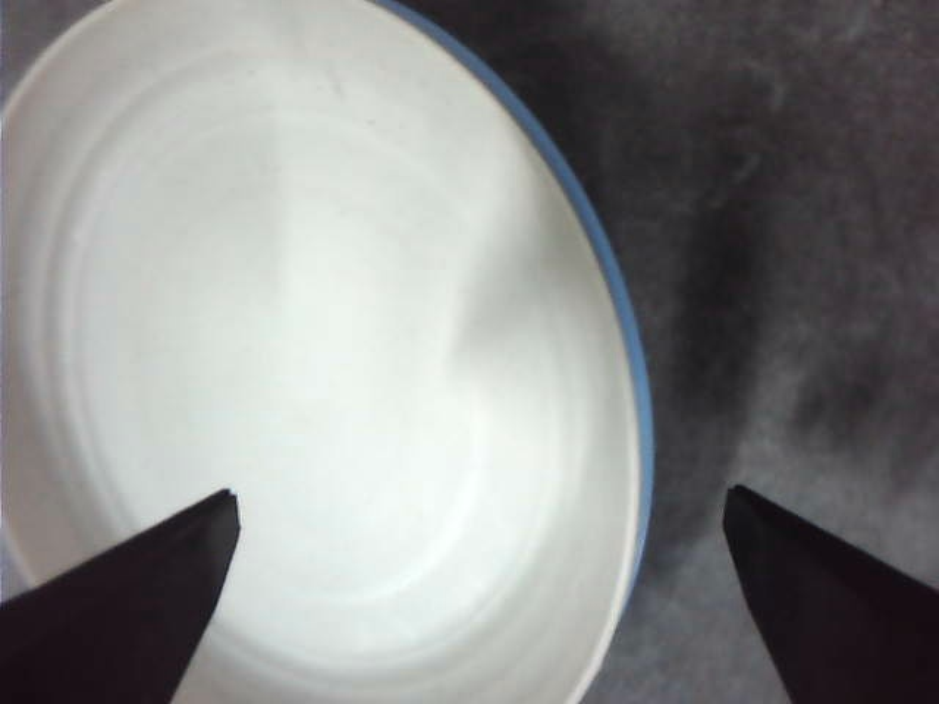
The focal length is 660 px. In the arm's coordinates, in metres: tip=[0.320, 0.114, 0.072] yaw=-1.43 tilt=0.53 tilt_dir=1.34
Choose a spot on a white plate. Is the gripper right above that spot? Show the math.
White plate: at (311, 279)
Spot straight below the gripper: (554, 456)
Gap right in the picture ≈ -0.072 m
Gap up in the picture ≈ 0.036 m
Picture right, in the arm's axes = (cos(yaw), sin(yaw)) = (cos(-1.43), sin(-1.43)) = (0.140, -0.990)
Picture up, in the arm's axes = (-sin(yaw), cos(yaw)) = (0.990, 0.140)
Move = gap right × picture right + gap up × picture up = -0.072 × (0.140, -0.990) + 0.036 × (0.990, 0.140) = (0.026, 0.076) m
Goal = tip + move = (0.320, 0.114) + (0.026, 0.076) = (0.346, 0.190) m
Distance to move = √(0.026² + 0.076²) = 0.080 m
Lined up (within 0.02 m)? 0.080 ≥ 0.02, so no
